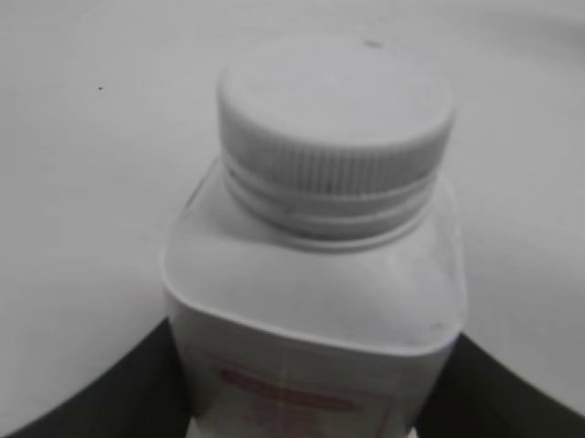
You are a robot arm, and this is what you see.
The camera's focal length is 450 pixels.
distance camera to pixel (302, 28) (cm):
34.9
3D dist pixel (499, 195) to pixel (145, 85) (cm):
21.0
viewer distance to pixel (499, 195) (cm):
23.6
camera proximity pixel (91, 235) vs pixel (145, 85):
pixel (91, 235)
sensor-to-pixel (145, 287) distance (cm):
17.6
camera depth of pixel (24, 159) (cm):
21.8
